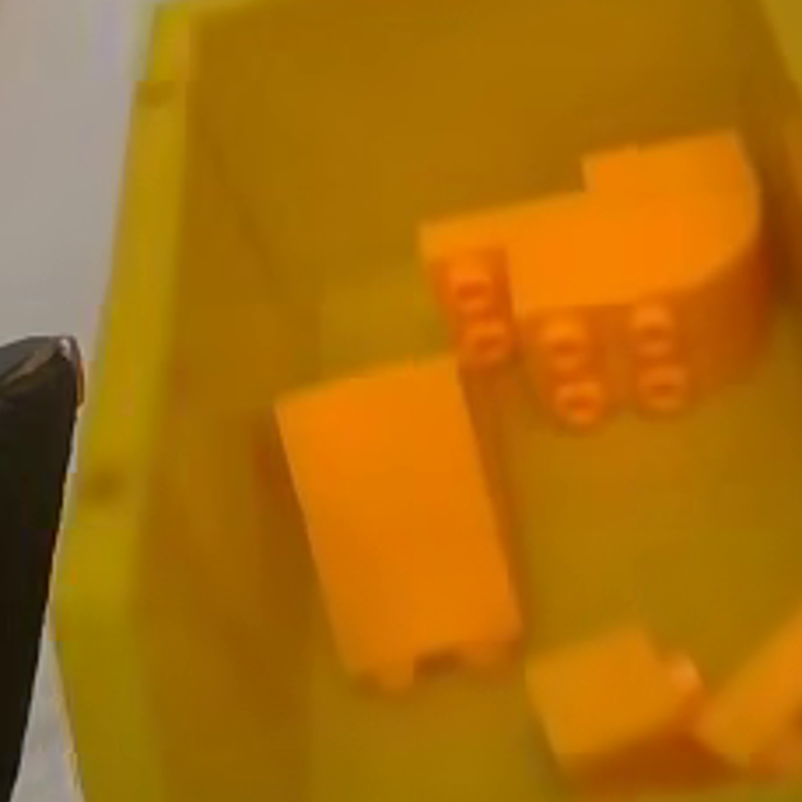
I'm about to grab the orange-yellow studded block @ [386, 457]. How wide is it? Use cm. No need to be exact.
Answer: 3 cm
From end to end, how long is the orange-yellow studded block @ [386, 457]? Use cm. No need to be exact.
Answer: 5 cm
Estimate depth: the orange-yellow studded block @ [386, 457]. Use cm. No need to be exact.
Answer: 22 cm
